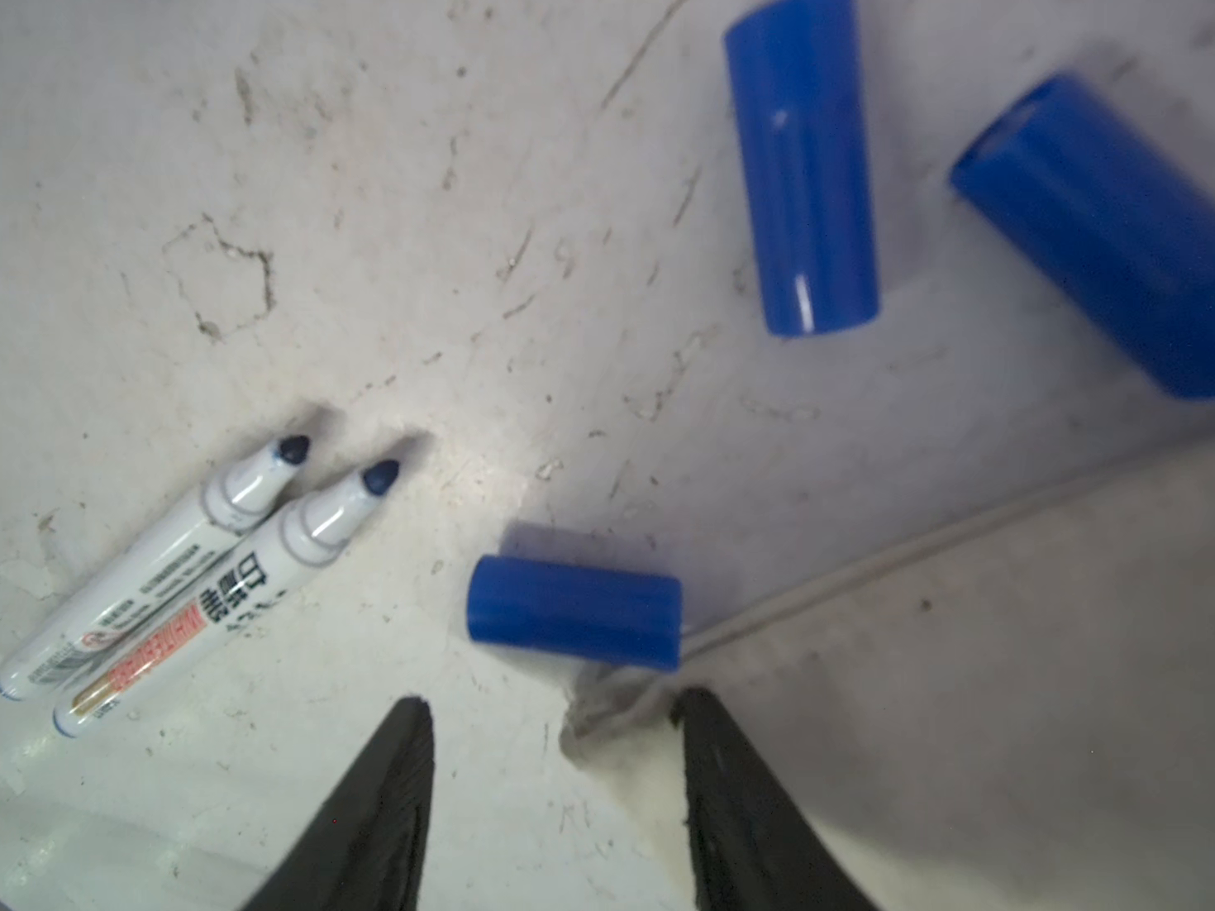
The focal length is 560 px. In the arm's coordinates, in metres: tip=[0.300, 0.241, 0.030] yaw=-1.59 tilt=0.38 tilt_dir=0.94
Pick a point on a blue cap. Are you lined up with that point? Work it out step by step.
Blue cap: at (572, 612)
Spot straight below the gripper: (561, 673)
Gap right in the image ~ 0.006 m
Gap up in the image ~ 0.020 m
Image right, in the arm's axes = (cos(yaw), sin(yaw)) = (cos(-1.59), sin(-1.59)) = (-0.019, -1.000)
Image up, in the arm's axes = (-sin(yaw), cos(yaw)) = (1.000, -0.019)
Move = gap right * image right + gap up * image up = 0.006 * (-0.019, -1.000) + 0.020 * (1.000, -0.019) = (0.020, -0.006) m
Goal = tip + move = (0.300, 0.241) + (0.020, -0.006) = (0.320, 0.235) m
Length of the move = sqrt(0.020**2 + (-0.006)**2) = 0.021 m
Lined up (within 0.02 m)? 0.021 >= 0.02, so no
